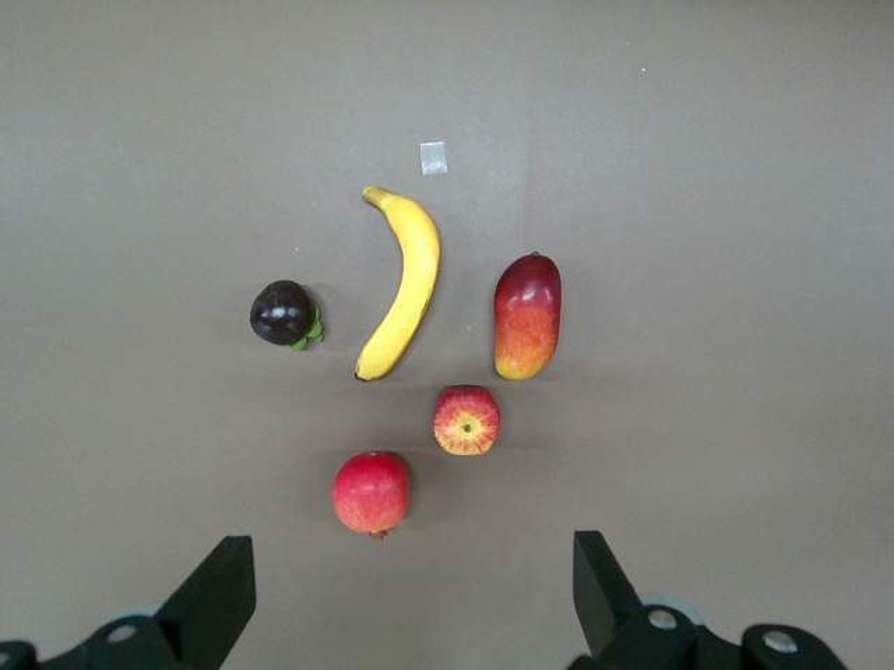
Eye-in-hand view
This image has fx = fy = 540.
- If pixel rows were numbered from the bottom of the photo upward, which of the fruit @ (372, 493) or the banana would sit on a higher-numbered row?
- The banana
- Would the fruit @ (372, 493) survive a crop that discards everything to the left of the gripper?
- No
